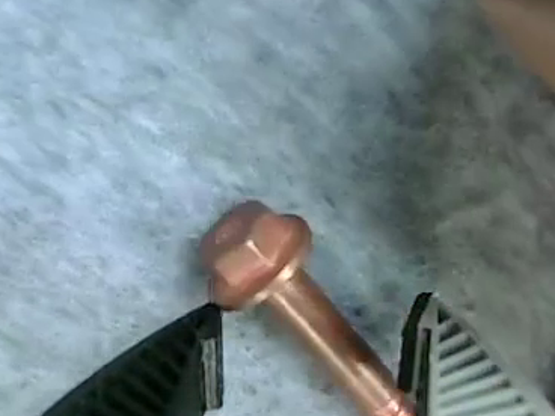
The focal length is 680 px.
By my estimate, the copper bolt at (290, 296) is 114 millimeters from the camera.
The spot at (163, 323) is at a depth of 122 millimeters.
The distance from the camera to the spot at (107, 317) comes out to 121 millimeters.
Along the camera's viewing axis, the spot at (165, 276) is 119 millimeters out.
